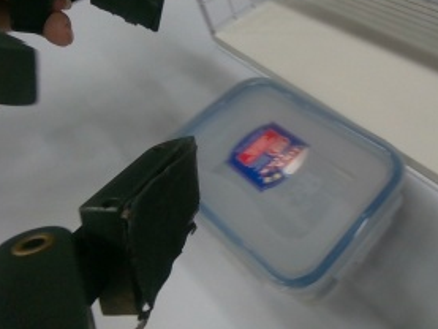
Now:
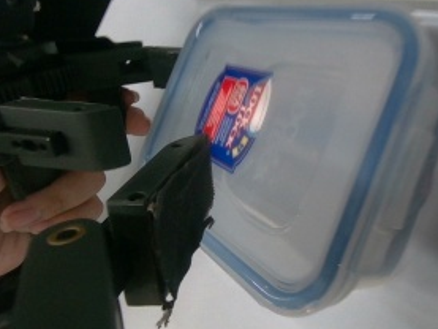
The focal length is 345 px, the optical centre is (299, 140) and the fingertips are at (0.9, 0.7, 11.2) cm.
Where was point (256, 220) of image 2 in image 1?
[271, 229]
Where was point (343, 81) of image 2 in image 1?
[357, 172]
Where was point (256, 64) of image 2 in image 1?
[298, 134]
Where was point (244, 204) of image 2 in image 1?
[264, 216]
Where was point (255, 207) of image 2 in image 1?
[272, 221]
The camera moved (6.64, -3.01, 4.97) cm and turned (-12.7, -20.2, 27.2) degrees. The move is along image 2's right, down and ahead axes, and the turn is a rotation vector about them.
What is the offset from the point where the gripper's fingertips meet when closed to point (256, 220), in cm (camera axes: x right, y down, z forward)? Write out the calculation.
Same point in image 1: (271, 229)
Lens distortion: small
With the camera's turn undone = (271, 229) rotated by (12.7, 20.2, -27.2) degrees = (417, 129)
Parallax in x = 417 - 256 = 161 px
Pixels from centre = 417 - 299 = 118 px
Depth = (focal length × move right - pixels from centre × move ahead) / parallax = (345 × 6.64 - 118 × 4.97) / 161 = (2290.8 - 586.46) / 161 = 1704.34 / 161 = 10.6 cm
Right of the camera = (x - centre x) × depth / focal length = (256 - 299) × 10.6 / 345 = -1.3 cm
Down from the camera = (y - centre y) × depth / focal length = (220 - 140) × 10.6 / 345 = 2.5 cm
Offset = (right, down, depth) - fingertips = (-1.3, 2.5, 10.6) - (0.9, 0.7, 11.2) = (-2.2, 1.8, -0.6) cm
Would closing now pinch that exact spot? maybe
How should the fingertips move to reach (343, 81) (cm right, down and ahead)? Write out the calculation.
Same point in image 1: (357, 172)
Lens distortion: small
With the camera's turn undone = (357, 172) rotated by (12.7, 20.2, -27.2) degrees = (484, 30)
Parallax in x = 484 - 343 = 141 px
Pixels from centre = 484 - 299 = 185 px
Depth = (focal length × move right - pixels from centre × move ahead) / parallax = (345 × 6.64 - 185 × 4.97) / 141 = (2290.8 - 919.45) / 141 = 1371.35 / 141 = 9.7 cm
Right of the camera = (x - centre x) × depth / focal length = (343 - 299) × 9.7 / 345 = 1.2 cm
Down from the camera = (y - centre y) × depth / focal length = (81 - 140) × 9.7 / 345 = -1.7 cm
Offset = (right, down, depth) - fingertips = (1.2, -1.7, 9.7) - (0.9, 0.7, 11.2) = (0.3, -2.4, -1.5) cm
Would closing now pinch that exact spot? no
